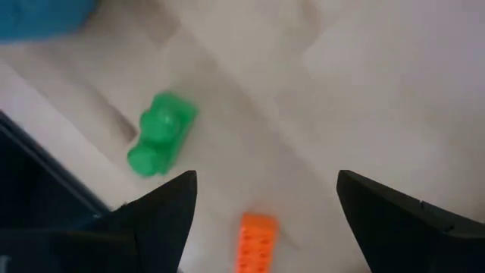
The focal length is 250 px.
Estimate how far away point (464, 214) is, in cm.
20.2
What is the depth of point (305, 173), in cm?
21.3
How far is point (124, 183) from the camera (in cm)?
24.9
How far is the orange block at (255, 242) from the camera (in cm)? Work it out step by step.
Real span ≈ 3.5 cm
Edges: (237, 242), (275, 244)
Apparent span = √((275 - 237)² + (244 - 242)²) = 38 px
Depth = focal length × real span / apparent span = 250 × 3.5 / 38 = 23.0 cm
